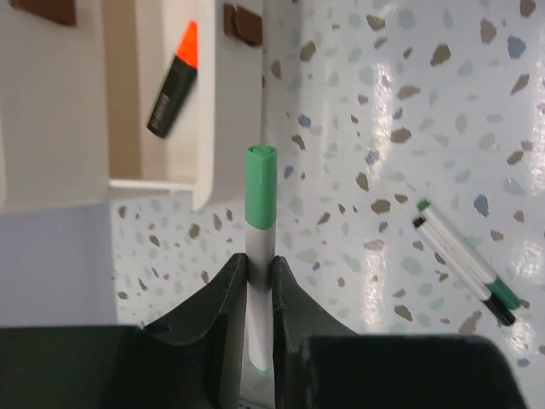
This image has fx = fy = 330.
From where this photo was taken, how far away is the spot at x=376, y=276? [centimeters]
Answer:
34.5 cm
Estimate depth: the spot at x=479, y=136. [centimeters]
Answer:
29.4 cm
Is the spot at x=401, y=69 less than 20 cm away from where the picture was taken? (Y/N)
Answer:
N
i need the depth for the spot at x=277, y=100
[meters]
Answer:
0.364 m
